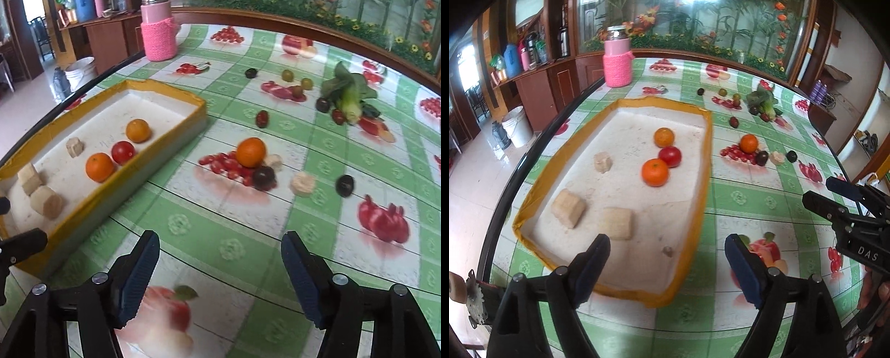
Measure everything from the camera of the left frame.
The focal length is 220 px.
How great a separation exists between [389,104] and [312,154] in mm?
321

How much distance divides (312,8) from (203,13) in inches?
24.26

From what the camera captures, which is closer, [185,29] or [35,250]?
[35,250]

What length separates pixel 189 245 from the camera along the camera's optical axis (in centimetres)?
20.2

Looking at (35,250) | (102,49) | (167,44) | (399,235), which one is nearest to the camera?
(35,250)

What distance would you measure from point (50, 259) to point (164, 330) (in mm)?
125

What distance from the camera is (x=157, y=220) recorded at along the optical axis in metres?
0.218

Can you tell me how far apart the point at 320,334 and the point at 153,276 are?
0.520 feet

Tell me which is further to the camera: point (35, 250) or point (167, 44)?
point (167, 44)

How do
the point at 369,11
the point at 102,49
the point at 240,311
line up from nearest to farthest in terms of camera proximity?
the point at 240,311 < the point at 369,11 < the point at 102,49

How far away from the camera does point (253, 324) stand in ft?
0.516

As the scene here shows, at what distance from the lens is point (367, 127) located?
12.94 inches

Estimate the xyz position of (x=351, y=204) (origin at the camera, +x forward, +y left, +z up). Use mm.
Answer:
(231, -154, -31)

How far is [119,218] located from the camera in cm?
21.6

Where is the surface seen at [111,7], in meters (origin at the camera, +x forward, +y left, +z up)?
(1.158, 0.808, 1.284)

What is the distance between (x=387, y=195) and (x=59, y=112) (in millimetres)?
565

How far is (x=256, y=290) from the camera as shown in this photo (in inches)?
6.98

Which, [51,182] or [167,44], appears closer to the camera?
[51,182]

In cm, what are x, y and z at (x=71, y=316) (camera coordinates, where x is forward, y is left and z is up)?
(5.8, 5.6, -5.2)

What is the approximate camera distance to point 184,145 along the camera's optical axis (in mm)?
282

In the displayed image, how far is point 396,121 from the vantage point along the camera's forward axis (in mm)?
352

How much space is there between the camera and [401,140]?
31.5 cm

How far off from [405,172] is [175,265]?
0.354m
